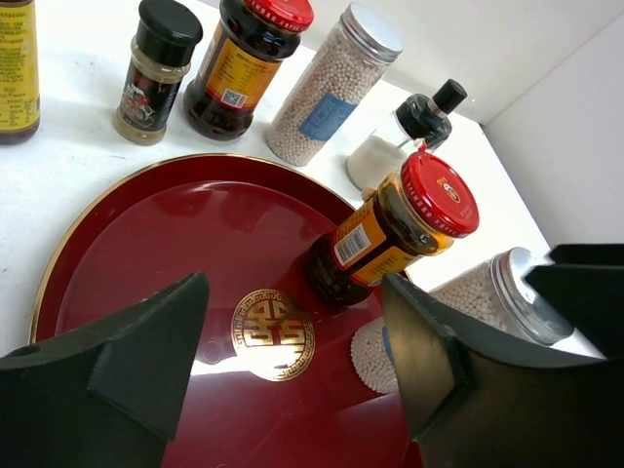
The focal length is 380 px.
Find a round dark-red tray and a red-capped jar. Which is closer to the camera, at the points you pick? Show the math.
Round dark-red tray: pixel (235, 218), depth ~ 31.9 cm
Red-capped jar: pixel (421, 209), depth ~ 23.2 cm
Compare the depths: 23.2 < 31.9
Closer to the camera: red-capped jar
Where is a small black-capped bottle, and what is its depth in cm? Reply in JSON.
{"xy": [170, 31], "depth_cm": 23.8}
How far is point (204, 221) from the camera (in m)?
0.301
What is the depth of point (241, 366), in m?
0.259
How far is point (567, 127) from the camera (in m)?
0.713
